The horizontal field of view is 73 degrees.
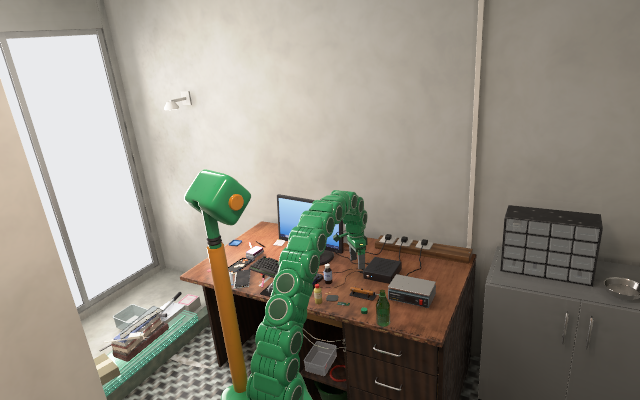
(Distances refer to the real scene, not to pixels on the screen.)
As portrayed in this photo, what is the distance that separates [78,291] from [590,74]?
3.560 m

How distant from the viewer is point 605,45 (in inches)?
74.58

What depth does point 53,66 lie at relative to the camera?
2.964 metres

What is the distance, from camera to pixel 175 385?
107.54 inches

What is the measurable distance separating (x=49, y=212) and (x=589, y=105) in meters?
3.344

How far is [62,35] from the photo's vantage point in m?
2.979

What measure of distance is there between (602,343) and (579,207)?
64.8 centimetres

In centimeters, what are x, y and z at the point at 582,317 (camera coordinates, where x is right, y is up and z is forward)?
(116.7, -52.2, 193.2)

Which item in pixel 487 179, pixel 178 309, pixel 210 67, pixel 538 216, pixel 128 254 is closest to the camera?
pixel 538 216

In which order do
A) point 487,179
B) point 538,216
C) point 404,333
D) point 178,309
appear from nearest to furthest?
point 404,333 < point 538,216 < point 487,179 < point 178,309

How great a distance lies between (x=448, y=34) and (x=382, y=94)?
462mm

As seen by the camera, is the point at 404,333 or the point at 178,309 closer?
the point at 404,333

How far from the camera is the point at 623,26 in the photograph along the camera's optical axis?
184.3 cm

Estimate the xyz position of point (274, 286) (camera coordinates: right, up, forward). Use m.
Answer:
(-0.143, -0.272, 1.367)

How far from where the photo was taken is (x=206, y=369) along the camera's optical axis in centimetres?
284.3

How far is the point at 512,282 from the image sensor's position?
6.858 feet

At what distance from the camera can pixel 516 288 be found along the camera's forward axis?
2045 mm

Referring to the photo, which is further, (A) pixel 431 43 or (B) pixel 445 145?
(B) pixel 445 145

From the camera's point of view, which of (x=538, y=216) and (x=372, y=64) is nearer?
(x=538, y=216)

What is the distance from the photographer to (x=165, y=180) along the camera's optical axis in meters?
3.569

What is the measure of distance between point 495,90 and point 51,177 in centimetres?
290.5

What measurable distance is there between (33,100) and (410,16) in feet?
8.077

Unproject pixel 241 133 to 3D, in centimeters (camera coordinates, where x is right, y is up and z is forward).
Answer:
(-54.6, 46.2, 302.1)
